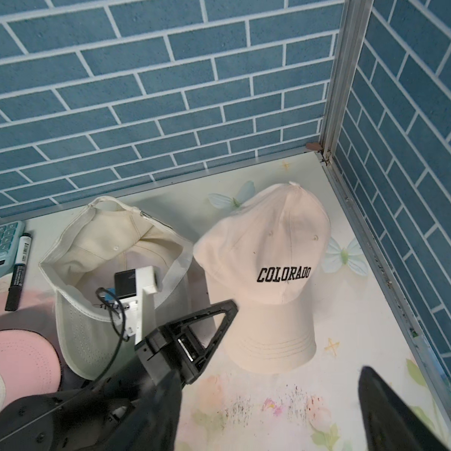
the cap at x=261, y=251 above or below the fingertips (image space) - Above.
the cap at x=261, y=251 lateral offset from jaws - Left by 0.5 centimeters.
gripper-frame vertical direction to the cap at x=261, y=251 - Down.
